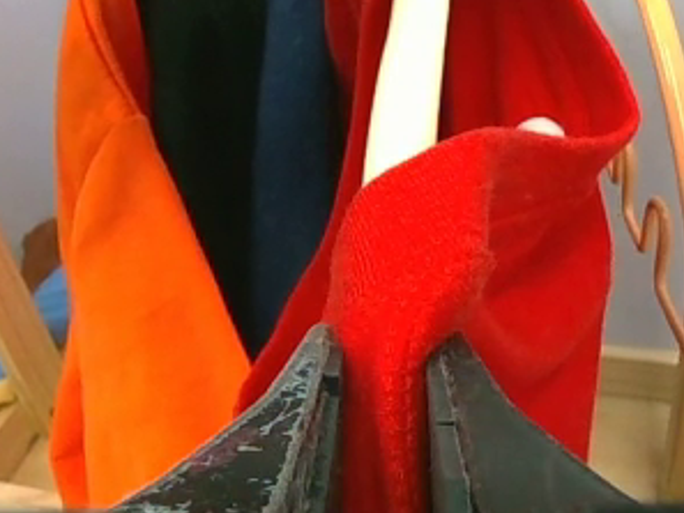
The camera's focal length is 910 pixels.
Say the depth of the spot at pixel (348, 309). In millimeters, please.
135
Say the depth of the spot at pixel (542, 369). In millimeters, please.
186
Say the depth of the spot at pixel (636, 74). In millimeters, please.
656
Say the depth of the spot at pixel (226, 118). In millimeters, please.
294
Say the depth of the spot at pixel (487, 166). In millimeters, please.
151
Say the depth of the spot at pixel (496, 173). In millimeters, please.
156
